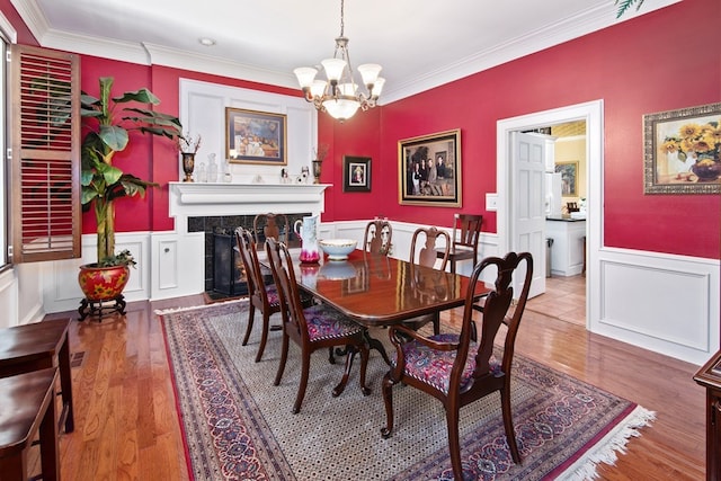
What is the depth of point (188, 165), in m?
4.465
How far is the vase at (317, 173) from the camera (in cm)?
544.5
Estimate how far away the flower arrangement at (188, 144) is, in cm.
460.9
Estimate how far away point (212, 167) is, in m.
4.711
